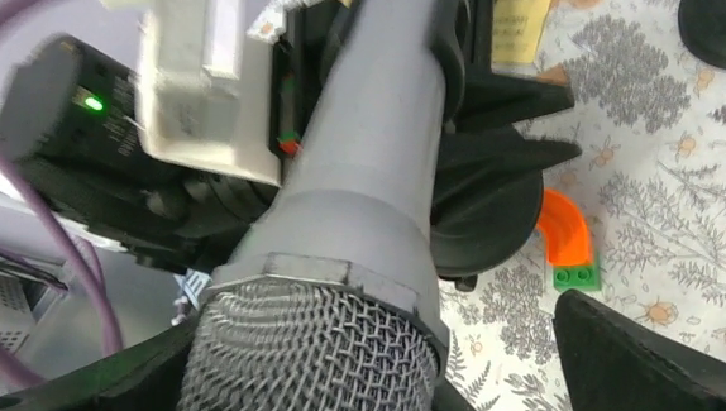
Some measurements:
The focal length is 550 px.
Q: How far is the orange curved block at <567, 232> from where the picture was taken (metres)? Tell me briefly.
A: The orange curved block at <567, 232> appears at a camera distance of 0.407 metres.
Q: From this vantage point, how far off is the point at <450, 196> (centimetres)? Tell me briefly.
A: The point at <450, 196> is at a depth of 25.9 centimetres.
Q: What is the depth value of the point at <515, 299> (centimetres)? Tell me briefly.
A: Looking through the camera, the point at <515, 299> is about 44.5 centimetres away.
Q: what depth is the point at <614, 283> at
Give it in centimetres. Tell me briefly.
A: The estimated depth of the point at <614, 283> from the camera is 40.4 centimetres.
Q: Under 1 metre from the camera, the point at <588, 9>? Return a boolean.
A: true
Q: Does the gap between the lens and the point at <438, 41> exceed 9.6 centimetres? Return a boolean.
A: true
